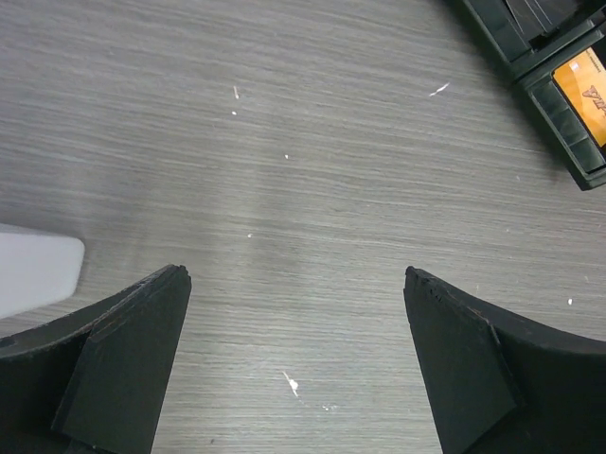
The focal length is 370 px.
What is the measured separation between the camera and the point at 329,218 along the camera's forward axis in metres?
0.313

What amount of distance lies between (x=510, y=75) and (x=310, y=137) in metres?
0.187

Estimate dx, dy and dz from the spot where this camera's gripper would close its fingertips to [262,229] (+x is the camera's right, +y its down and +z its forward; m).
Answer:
(-0.030, -0.018, 0.153)

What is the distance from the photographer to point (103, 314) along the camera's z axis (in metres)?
0.094

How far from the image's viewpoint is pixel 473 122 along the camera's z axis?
0.345 metres

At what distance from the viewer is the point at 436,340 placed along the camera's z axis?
115 millimetres

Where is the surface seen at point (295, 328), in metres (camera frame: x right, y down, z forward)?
(-0.007, 0.081, 0.303)

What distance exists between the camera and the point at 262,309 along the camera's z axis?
299 mm

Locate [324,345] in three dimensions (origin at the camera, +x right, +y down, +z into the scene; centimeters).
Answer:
(1.7, 9.6, 30.7)

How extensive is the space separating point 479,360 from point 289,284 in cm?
22.3

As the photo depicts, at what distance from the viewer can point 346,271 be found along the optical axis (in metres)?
0.314

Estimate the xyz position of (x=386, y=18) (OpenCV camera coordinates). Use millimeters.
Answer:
(75, -191, 334)

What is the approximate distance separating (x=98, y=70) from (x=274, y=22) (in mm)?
147

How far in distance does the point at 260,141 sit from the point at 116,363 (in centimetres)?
23.9

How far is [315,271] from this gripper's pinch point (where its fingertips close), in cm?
16.1

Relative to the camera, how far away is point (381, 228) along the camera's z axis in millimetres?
322

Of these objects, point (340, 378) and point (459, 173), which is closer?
point (340, 378)

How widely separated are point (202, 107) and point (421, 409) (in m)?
0.315

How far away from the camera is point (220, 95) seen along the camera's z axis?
0.988 feet

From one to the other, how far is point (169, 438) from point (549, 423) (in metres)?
0.287

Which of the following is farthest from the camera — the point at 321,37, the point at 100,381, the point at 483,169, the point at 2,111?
the point at 483,169

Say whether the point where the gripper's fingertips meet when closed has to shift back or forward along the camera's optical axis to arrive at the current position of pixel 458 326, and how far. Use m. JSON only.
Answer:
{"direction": "back", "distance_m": 0.050}

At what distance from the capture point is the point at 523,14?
0.325 metres

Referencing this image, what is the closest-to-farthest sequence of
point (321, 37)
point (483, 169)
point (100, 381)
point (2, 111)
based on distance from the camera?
point (100, 381) → point (2, 111) → point (321, 37) → point (483, 169)

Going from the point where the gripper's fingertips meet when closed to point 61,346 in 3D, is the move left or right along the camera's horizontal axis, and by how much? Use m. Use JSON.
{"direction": "left", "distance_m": 0.044}

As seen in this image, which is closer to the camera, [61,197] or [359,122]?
[61,197]

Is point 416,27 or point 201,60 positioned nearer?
point 201,60
